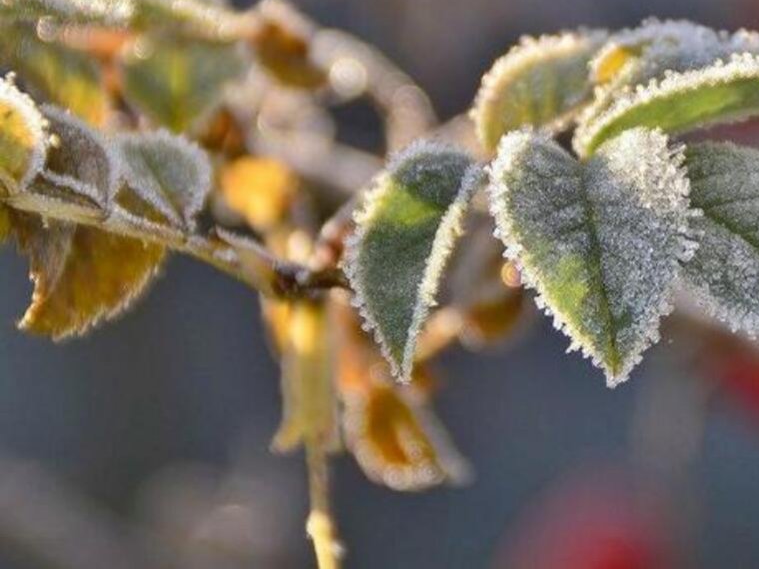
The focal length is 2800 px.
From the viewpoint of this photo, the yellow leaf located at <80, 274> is 26.7cm away.
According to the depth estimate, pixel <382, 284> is 24.6cm from the camera.
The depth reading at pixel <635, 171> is 24.7cm.
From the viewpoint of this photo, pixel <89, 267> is 26.8cm away.
